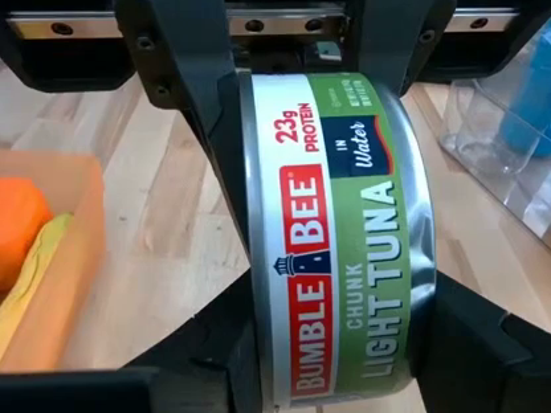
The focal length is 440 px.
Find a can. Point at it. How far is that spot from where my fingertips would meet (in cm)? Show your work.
Where the fingertips would meet: at (347, 287), depth: about 10.9 cm
Can: at (341, 213), depth: about 8.1 cm
Ahead = object depth - fingertip depth = 8.1 - 10.9 = -2.8 cm
Right of the fingertips: about -0.4 cm
Down from the fingertips: about -1.8 cm
Total distance = sqrt(ahead^2 + right^2 + down^2) = sqrt((-2.8)^2 + (-0.4)^2 + (-1.8)^2) = 3.4 cm
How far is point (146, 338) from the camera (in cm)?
26.8
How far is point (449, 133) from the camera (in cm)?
47.7
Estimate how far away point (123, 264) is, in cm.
30.9
